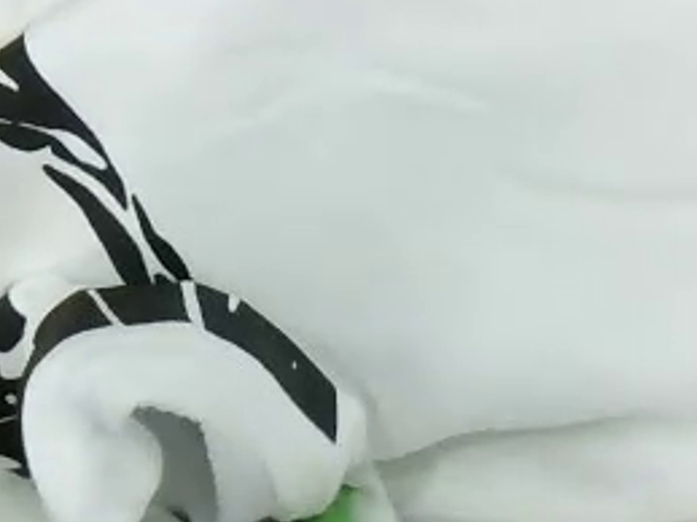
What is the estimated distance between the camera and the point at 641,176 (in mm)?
113

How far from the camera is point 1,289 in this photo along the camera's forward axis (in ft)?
0.392

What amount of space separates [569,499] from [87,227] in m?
0.073

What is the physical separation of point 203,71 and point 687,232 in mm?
61

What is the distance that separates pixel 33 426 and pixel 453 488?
5.9 centimetres

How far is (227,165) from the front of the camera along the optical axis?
114 millimetres

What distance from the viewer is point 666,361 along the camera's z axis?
0.393 ft

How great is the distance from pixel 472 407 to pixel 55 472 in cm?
5.3

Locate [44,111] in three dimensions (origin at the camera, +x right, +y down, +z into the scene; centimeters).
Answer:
(-3.5, -1.8, 10.9)

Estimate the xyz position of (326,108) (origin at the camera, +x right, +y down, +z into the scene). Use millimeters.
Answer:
(-2, -18, 112)

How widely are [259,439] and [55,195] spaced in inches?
1.51

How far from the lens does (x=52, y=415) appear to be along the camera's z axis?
0.104m

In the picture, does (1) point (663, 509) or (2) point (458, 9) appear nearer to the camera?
(2) point (458, 9)

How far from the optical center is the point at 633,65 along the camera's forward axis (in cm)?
10.8

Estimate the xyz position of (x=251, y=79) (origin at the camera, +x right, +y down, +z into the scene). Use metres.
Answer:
(-0.011, -0.021, 0.110)

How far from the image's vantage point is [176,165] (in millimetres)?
113

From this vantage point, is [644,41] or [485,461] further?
[485,461]

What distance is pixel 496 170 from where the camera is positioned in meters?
0.114

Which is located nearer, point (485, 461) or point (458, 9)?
point (458, 9)

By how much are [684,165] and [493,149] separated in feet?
0.076

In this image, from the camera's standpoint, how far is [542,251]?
11.7 cm
